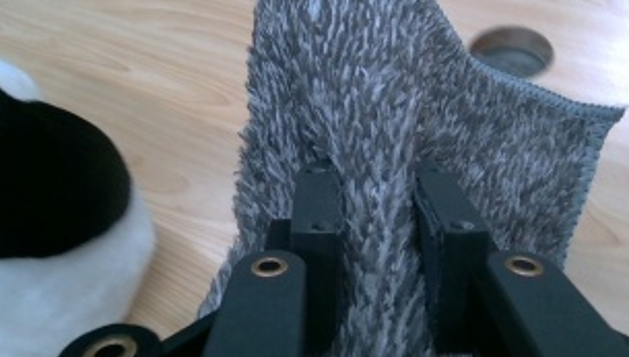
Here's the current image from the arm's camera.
Input: What's the difference between how far pixel (110,232) is and how far pixel (269,300) is from the camera (millimeters)? Just the number.
Output: 126
Input: At what distance from the camera does pixel (11,174) appear (millimeters)? Just the number.
Output: 152
Input: distance from camera to pixel (368,246) (millimeters)? Just the number.
Output: 82
Input: Estimate the distance between the camera and pixel (378,201). Give it in millimeters. Just the number.
Output: 86
Input: Under 40 mm from the camera, pixel (399,172)?
Output: no
Input: In this picture, how far from the camera is pixel (357,211) (millimeters)? Just the number.
Output: 86
